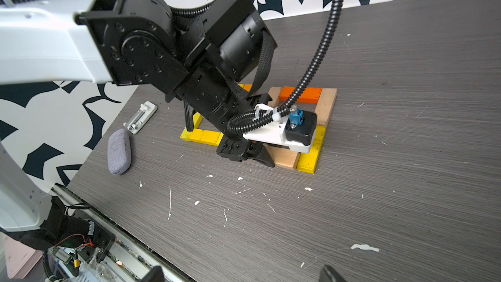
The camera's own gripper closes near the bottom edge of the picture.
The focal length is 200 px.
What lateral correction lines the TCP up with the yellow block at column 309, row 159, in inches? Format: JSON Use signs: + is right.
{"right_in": 4.3}
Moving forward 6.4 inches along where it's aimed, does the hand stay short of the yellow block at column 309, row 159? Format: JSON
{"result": true}
